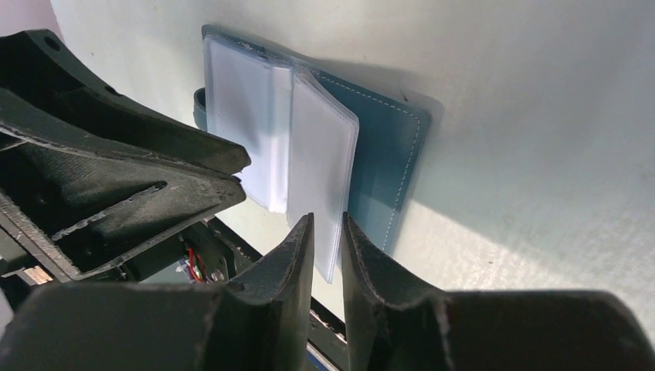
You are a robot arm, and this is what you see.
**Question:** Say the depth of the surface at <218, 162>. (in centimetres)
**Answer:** It's 19.3 cm away.

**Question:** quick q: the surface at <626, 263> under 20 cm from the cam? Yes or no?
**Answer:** yes

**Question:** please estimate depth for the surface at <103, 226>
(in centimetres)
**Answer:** Approximately 15.3 cm.

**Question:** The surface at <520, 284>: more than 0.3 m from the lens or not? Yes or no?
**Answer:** no

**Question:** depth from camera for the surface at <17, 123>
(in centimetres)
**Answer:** Around 12.1 cm.

